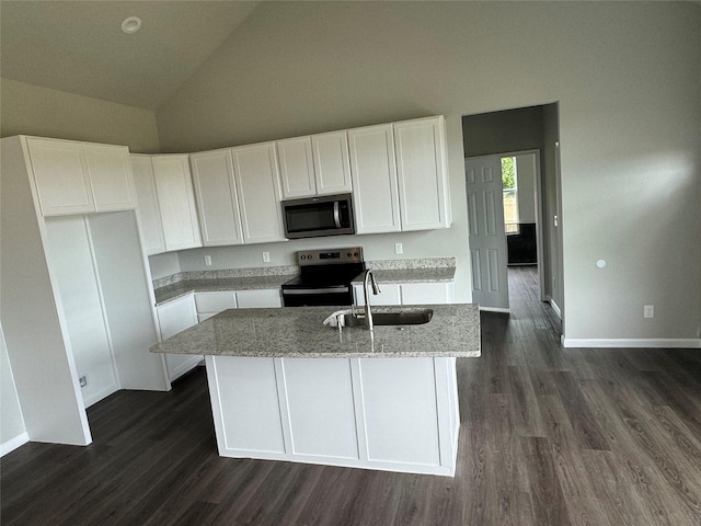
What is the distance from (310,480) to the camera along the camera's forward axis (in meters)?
2.44

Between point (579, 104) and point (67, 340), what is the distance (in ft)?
14.7

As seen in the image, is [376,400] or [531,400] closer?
[376,400]

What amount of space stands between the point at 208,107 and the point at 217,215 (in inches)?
48.3

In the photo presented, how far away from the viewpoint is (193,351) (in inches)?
90.0

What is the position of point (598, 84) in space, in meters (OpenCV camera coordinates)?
(2.11, -1.51, 3.62)

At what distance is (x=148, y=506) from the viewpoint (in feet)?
7.78

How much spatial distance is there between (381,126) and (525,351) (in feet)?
8.20

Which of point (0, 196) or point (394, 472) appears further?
point (0, 196)

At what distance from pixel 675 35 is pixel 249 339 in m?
4.03

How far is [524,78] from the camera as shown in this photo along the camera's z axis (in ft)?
12.3

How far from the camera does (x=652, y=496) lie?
6.84 feet

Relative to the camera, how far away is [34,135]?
11.3 feet

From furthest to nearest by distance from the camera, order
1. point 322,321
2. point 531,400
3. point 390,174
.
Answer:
point 390,174, point 531,400, point 322,321

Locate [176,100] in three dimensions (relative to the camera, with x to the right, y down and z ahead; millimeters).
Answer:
(-1911, -1790, 4684)

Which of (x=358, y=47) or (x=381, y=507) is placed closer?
(x=381, y=507)

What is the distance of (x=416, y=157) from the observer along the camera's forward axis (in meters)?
3.73

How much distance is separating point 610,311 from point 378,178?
8.04 feet

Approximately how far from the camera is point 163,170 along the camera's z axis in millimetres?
4156

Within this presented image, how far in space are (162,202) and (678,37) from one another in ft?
15.3

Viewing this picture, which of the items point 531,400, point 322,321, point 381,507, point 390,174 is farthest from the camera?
point 390,174

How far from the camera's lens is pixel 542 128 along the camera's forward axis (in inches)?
206

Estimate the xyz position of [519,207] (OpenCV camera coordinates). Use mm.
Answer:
(3588, -1173, 9023)
